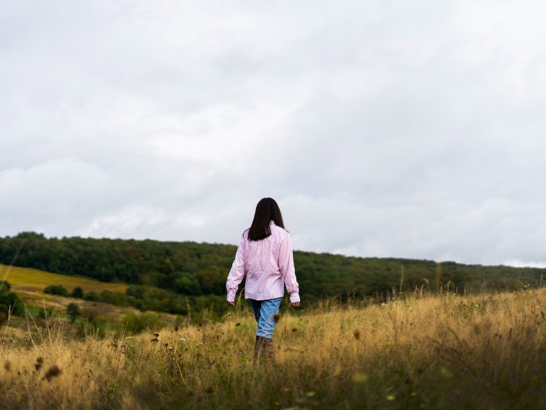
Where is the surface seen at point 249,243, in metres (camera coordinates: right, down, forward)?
(-0.30, 0.48, 6.69)

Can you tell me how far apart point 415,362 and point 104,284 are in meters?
48.5

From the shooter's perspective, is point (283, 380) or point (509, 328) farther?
point (509, 328)

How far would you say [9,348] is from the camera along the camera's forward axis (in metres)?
8.68

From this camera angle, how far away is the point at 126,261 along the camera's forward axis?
190 feet

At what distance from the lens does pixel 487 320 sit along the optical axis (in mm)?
6801

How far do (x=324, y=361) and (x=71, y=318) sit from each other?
21.8 ft

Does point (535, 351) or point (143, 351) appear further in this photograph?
point (143, 351)

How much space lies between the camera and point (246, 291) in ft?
21.5

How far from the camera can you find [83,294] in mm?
41491

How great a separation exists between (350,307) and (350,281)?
23.4 meters

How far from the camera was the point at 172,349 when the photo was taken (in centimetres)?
658

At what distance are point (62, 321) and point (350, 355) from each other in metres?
6.16

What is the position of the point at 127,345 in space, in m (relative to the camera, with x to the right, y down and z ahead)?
(-2.09, 2.01, 7.63)

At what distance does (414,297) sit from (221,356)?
19.8ft

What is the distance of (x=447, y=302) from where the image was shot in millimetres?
9840

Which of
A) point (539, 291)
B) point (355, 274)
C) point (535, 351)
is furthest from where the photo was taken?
point (355, 274)

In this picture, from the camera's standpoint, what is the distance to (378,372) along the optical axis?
14.6 ft

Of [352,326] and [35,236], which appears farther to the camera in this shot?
[35,236]

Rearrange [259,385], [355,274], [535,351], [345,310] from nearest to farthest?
1. [259,385]
2. [535,351]
3. [345,310]
4. [355,274]

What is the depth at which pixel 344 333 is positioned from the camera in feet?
25.8

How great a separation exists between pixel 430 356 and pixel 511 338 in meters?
1.00

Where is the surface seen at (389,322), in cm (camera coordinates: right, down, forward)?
(176, 178, 814)
